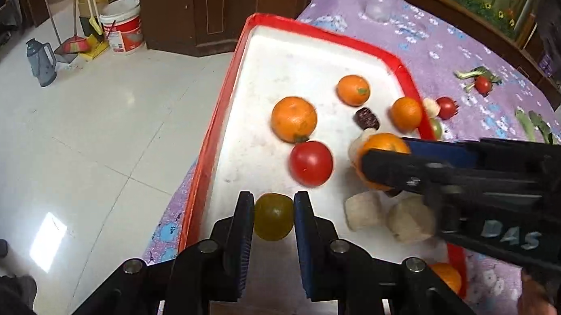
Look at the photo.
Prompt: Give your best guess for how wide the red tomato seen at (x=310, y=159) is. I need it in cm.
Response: Approximately 3.2 centimeters.

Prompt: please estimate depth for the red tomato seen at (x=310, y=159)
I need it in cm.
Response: Approximately 16.9 centimeters.

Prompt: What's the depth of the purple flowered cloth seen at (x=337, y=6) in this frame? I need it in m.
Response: Approximately 0.434 meters.

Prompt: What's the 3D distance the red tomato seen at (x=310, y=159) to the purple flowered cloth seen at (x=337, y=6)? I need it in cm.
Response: Approximately 39.2 centimeters.

